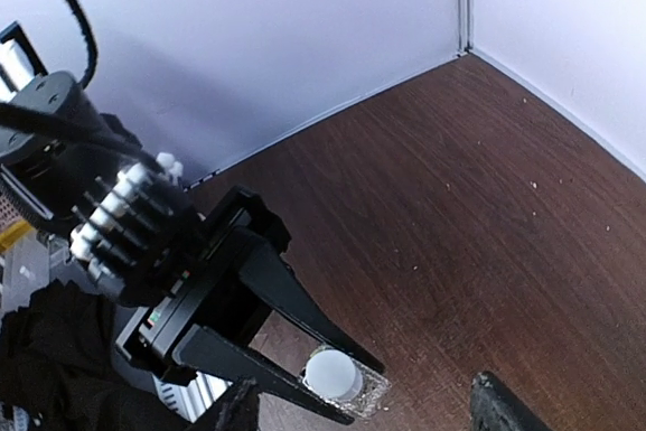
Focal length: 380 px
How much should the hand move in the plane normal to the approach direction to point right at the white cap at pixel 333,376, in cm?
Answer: The gripper should go 1.1cm left and 2.8cm down.
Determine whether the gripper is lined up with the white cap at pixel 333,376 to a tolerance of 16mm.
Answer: Nope
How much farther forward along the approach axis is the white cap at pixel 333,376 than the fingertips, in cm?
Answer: Roughly 2.9cm ahead of the tips.
